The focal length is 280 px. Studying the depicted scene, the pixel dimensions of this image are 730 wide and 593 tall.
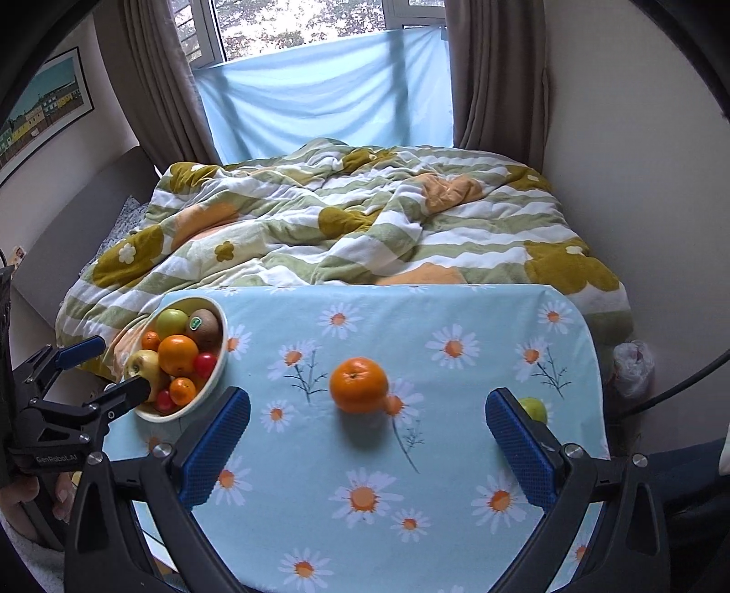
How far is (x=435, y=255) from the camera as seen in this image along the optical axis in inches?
25.65

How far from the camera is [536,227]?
2.120 feet

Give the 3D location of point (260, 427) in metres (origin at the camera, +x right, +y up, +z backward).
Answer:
(-0.119, -0.130, -0.281)

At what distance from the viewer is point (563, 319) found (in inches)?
12.06

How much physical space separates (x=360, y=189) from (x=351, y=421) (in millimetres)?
820

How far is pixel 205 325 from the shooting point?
32.8 centimetres

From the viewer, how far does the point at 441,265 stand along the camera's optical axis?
0.611 meters

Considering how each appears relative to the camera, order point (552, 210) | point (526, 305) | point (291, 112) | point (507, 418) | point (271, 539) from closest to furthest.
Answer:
point (507, 418)
point (271, 539)
point (526, 305)
point (552, 210)
point (291, 112)

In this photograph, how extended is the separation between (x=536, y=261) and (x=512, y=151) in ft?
3.055

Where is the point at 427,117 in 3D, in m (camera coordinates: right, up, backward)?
(0.319, 0.997, -1.165)

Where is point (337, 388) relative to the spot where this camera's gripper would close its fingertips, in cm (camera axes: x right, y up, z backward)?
(-2.8, -3.7, -13.3)

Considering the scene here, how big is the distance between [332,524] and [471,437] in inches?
6.43

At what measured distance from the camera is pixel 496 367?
290 millimetres

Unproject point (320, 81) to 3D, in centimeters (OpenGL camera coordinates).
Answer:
(-22.4, 114.1, -103.0)

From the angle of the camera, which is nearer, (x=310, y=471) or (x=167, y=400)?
(x=310, y=471)

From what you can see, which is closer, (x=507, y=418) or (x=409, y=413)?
(x=507, y=418)

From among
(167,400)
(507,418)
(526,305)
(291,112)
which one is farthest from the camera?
(291,112)

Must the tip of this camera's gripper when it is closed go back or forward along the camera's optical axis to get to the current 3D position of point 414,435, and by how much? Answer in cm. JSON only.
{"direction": "forward", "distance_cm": 13.1}

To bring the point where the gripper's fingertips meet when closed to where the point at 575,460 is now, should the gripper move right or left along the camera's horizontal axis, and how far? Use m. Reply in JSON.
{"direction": "right", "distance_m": 0.062}

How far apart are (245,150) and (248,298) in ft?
4.620

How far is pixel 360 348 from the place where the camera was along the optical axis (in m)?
0.329

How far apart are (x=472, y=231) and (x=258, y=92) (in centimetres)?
130.5

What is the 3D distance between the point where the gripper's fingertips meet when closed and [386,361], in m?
0.189

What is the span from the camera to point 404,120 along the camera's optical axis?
3.890 ft

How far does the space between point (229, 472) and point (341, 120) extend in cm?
150.6

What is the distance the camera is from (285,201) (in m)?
0.859
